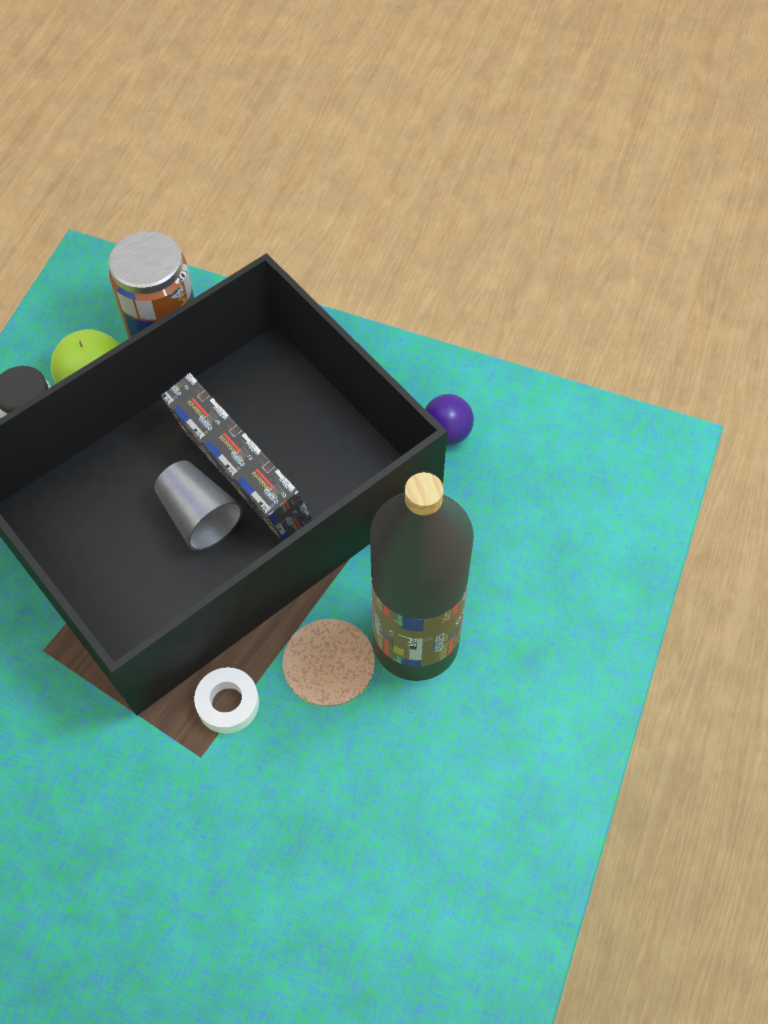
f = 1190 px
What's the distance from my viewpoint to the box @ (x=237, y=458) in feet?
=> 3.9ft
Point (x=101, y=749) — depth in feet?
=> 3.8ft
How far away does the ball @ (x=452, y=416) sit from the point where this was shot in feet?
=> 4.2ft
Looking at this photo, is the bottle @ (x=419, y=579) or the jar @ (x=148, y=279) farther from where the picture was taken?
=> the jar
